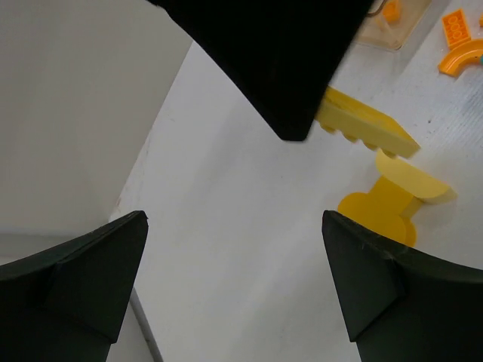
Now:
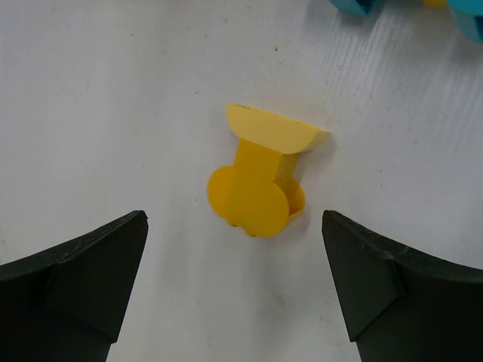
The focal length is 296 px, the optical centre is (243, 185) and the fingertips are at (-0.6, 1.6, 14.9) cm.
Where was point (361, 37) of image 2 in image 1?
out of view
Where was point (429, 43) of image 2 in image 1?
out of view
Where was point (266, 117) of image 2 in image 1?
[409, 166]
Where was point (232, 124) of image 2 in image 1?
[378, 163]
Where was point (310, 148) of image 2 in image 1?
[436, 200]
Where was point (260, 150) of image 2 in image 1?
[395, 189]
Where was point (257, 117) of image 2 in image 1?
[401, 164]
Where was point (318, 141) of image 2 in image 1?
[446, 197]
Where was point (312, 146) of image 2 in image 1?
[439, 200]
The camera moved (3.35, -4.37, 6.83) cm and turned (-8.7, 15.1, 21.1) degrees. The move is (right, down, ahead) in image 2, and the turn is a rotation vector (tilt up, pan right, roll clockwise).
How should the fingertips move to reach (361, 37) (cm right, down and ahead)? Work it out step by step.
In image 1: out of view, so can't triangulate
Depth by eye ~ 17.4 cm
Right of the camera = (x - centre x) * depth / focal length = (361 - 243) * 17.4 / 296 = 6.9 cm
Down from the camera = (y - centre y) * depth / focal length = (37 - 185) * 17.4 / 296 = -8.7 cm
Offset = (right, down, depth) - fingertips = (6.9, -8.7, 17.4) - (-0.6, 1.6, 14.9) = (7.5, -10.3, 2.5) cm
Between the fingers? no
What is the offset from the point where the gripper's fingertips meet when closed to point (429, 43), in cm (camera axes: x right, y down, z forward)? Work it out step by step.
In image 1: out of view, so can't triangulate
Depth by eye ~ 15.8 cm
Right of the camera ~ 10.1 cm
Down from the camera ~ -7.7 cm
Offset = (right, down, depth) - fingertips = (10.1, -7.7, 15.8) - (-0.6, 1.6, 14.9) = (10.7, -9.3, 0.9) cm
Between the fingers? no
